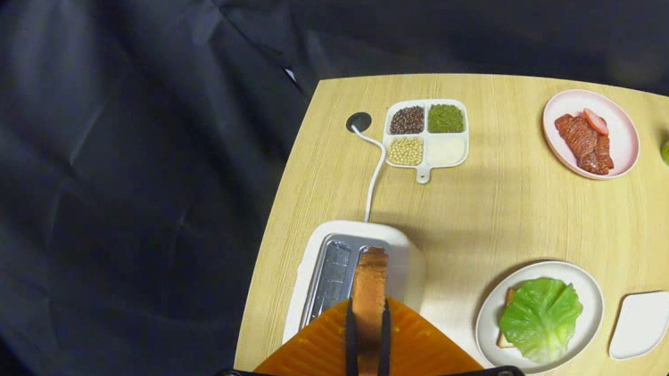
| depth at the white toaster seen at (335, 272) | 31.6 cm |
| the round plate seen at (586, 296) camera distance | 27.6 cm |
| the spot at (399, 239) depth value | 29.4 cm |
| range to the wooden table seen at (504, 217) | 40.0 cm |
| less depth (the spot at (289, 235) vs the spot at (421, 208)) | The spot at (421, 208) |
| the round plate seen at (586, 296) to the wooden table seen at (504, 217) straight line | 20.4 cm |
